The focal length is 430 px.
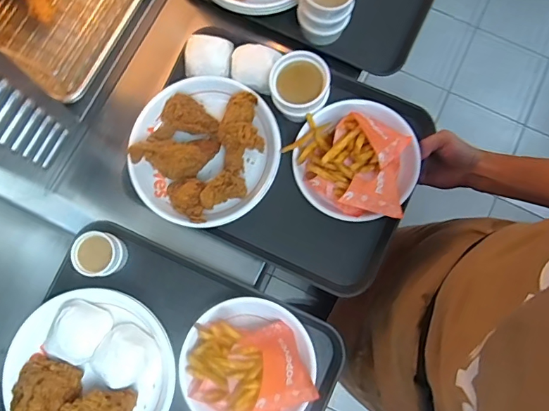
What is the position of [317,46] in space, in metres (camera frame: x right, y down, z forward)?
(0.072, -0.263, 0.719)

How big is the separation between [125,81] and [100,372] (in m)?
0.566

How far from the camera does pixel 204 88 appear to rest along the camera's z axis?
0.648m

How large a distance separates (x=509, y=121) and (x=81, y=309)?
61.35 inches

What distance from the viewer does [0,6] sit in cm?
67.2

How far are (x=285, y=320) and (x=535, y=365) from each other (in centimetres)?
34.9

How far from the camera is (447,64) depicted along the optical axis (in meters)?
1.588

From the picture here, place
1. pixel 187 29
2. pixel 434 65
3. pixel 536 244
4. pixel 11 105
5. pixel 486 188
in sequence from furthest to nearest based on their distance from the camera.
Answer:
1. pixel 434 65
2. pixel 187 29
3. pixel 486 188
4. pixel 11 105
5. pixel 536 244

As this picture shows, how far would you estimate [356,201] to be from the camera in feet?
1.860

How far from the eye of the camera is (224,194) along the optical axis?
60.2cm

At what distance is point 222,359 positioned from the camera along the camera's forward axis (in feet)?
1.722

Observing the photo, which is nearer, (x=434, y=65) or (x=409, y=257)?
(x=409, y=257)

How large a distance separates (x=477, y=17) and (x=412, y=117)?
127.3 cm

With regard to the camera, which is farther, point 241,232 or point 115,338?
point 241,232

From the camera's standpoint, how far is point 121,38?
0.714 metres

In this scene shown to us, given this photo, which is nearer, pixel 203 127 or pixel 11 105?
pixel 11 105

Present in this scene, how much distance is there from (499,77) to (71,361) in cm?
165.1

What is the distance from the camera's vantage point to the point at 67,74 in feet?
2.155

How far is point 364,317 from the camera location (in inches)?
26.16

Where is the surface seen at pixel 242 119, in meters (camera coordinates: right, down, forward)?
(-0.044, -0.119, 0.596)

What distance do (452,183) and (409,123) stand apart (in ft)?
0.361

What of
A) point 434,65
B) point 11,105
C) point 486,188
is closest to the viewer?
point 11,105

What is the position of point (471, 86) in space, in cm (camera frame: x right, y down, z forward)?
(71.9, -43.5, 158.4)
